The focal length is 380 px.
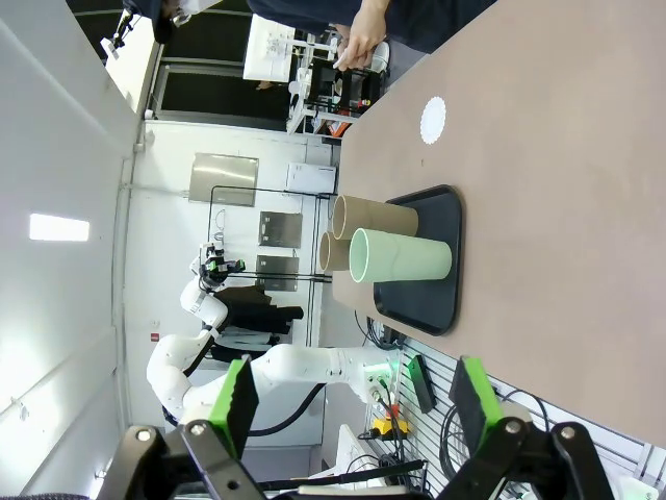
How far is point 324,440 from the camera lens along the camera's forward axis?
177.61 inches

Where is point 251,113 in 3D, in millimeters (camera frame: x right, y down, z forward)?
(-1076, -1926, 4476)

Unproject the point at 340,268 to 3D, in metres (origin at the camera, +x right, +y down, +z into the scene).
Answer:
(0.013, 0.012, 0.797)

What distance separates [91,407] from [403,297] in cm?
397.8

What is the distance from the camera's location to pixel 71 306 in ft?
9.03

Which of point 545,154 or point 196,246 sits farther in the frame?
point 196,246

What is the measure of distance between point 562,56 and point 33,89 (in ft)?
9.25

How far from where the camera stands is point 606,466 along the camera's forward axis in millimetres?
390

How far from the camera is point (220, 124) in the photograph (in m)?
4.37

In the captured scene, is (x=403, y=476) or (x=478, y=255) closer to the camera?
(x=478, y=255)

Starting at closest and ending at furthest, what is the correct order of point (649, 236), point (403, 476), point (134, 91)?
point (649, 236), point (403, 476), point (134, 91)

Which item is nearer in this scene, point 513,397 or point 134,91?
point 513,397

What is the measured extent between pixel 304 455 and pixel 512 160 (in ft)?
16.92

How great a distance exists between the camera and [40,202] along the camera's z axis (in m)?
2.12

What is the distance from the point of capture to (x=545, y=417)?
53.1cm

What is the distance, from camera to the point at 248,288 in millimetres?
4302

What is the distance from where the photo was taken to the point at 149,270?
4193mm

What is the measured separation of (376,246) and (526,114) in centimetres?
29.8

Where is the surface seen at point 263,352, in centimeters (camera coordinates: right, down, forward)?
(-84.0, 106.8, 428.4)

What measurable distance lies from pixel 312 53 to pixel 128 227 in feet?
9.73

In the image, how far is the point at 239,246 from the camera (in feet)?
14.59

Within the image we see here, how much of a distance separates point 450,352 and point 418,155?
1.326 ft

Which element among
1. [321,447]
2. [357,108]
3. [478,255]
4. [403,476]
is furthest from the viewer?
[321,447]
